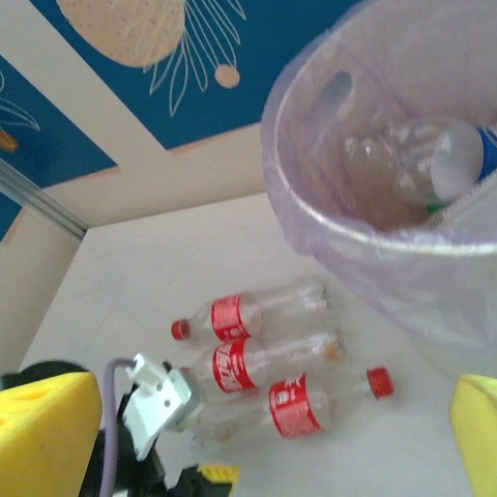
**Is the bin at (x=428, y=269) found on the right side of the jaws from the camera's view? Reply YES or NO.**
YES

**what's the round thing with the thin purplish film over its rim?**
a trash bin with a liner

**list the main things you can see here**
plastic bottles, lined bin, yellow gripper fingers, patterned blue panels

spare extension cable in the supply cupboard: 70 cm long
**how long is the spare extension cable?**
70 cm

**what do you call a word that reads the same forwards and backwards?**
It's called a palindrome.

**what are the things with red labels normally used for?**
holding soft drinks

